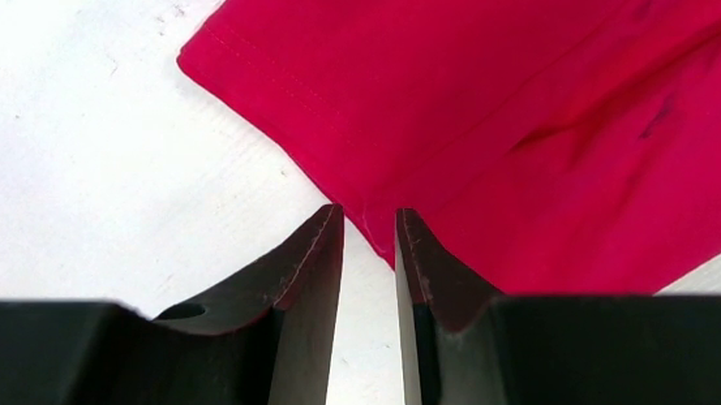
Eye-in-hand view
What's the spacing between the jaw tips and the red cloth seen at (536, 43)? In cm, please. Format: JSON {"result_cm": 10.1}
